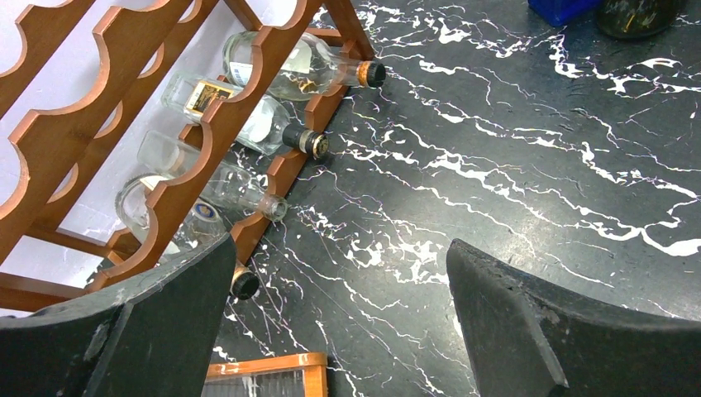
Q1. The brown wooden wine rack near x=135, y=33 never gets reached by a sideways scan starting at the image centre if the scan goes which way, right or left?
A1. right

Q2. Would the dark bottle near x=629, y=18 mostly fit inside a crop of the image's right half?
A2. yes

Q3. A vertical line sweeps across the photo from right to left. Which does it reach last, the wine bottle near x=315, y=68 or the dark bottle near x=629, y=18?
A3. the wine bottle

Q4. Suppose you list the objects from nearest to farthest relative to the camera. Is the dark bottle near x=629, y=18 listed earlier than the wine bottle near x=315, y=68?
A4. yes

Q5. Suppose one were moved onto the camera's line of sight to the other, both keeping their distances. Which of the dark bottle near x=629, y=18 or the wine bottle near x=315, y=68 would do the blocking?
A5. the dark bottle

